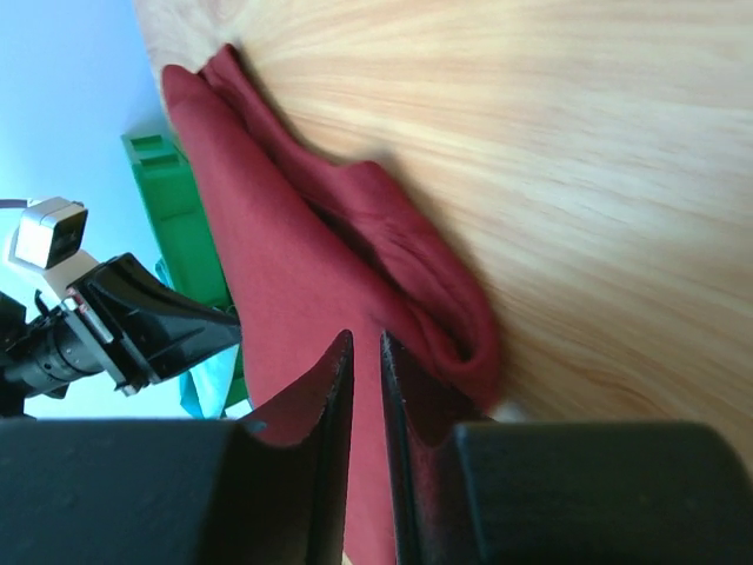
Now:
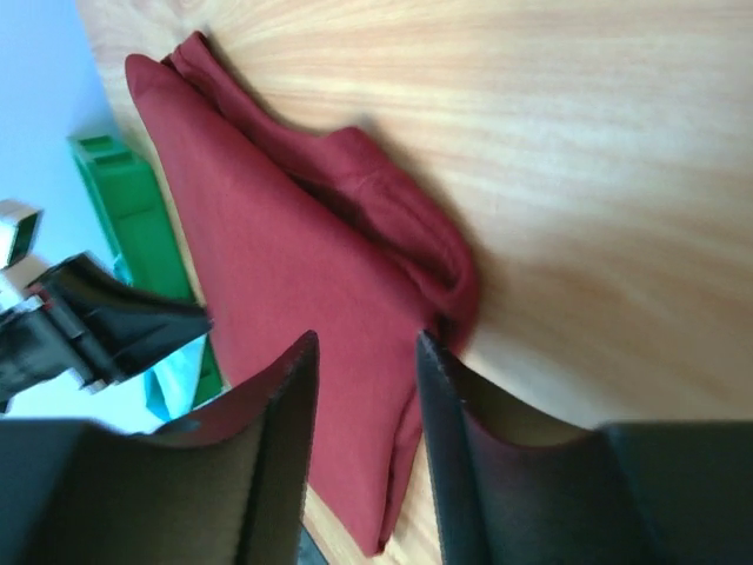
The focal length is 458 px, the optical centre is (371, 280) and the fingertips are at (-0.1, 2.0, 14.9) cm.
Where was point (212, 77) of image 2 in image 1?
[241, 92]
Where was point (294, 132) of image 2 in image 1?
[314, 158]
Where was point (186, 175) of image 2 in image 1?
[210, 194]
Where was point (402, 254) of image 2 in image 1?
[419, 308]
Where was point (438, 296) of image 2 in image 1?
[452, 362]
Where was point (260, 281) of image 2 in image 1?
[277, 313]
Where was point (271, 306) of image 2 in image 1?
[286, 335]
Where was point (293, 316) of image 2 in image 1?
[307, 348]
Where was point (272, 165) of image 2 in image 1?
[290, 189]
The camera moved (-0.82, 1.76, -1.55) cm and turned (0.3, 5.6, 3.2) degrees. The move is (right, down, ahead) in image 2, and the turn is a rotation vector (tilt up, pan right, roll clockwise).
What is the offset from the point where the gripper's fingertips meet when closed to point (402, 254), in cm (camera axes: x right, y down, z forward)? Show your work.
Match in image 1: (419, 308)
Lens distortion: small
Corrected for the turn = (419, 308) rotated by (-0.3, -5.6, -3.2) degrees = (376, 309)
Parallax in y = 309 - 254 = 55 px
Pixels from centre = 309 - 280 = 29 px
Depth = (focal length · move down - pixels from centre · move ahead) / parallax = (458 · 1.76 - 29 · (-1.55)) / 55 = (806.08 - (-44.95)) / 55 = 851.03 / 55 = 15.5 cm
Right of the camera = (x - centre x) · depth / focal length = (402 - 371) · 15.5 / 458 = 1.0 cm
Down from the camera = (y - centre y) · depth / focal length = (254 - 280) · 15.5 / 458 = -0.9 cm
Offset = (right, down, depth) - fingertips = (1.0, -0.9, 15.5) - (-0.1, 2.0, 14.9) = (1.1, -2.9, 0.6) cm
Would the fingertips close on that exact spot? no
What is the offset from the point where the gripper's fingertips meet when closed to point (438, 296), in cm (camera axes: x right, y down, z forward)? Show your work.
Match in image 1: (452, 362)
Lens distortion: small
Corrected for the turn = (452, 362) rotated by (-0.3, -5.6, -3.2) degrees = (411, 360)
Parallax in y = 360 - 296 = 64 px
Pixels from centre = 360 - 280 = 80 px
Depth = (focal length · move down - pixels from centre · move ahead) / parallax = (458 · 1.76 - 80 · (-1.55)) / 64 = (806.08 - (-124)) / 64 = 930.08 / 64 = 14.5 cm
Right of the camera = (x - centre x) · depth / focal length = (438 - 371) · 14.5 / 458 = 2.1 cm
Down from the camera = (y - centre y) · depth / focal length = (296 - 280) · 14.5 / 458 = 0.5 cm
Offset = (right, down, depth) - fingertips = (2.1, 0.5, 14.5) - (-0.1, 2.0, 14.9) = (2.2, -1.5, -0.4) cm
Would the fingertips close on that exact spot? maybe
